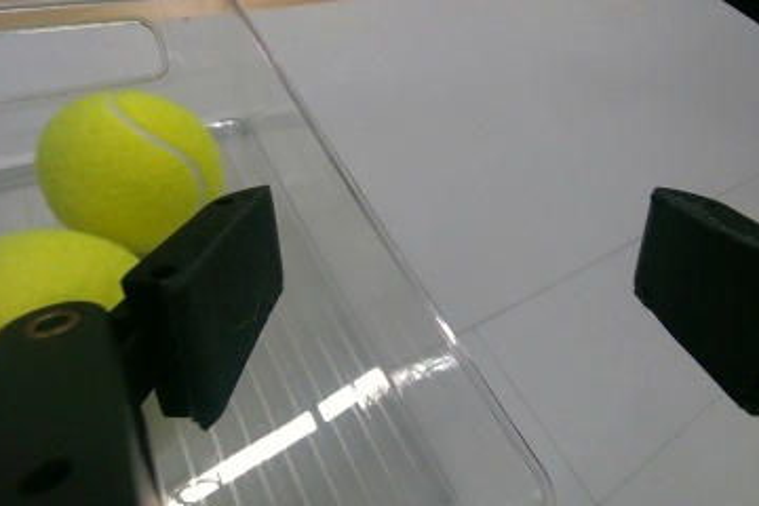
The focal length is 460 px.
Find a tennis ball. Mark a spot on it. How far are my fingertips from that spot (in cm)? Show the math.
Where the fingertips would meet: pixel (450, 233), depth ≈ 10.8 cm
Tennis ball: pixel (127, 152), depth ≈ 17.0 cm
Ahead = object depth - fingertip depth = 17.0 - 10.8 = 6.2 cm
Right of the fingertips ≈ -11.8 cm
Down from the fingertips ≈ -3.3 cm
Distance = √(ahead² + right² + down²) = √(6.2² + (-11.8)² + (-3.3)²) = 13.7 cm
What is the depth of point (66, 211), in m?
0.171
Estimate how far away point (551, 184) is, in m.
0.298
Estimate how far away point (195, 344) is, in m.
0.071
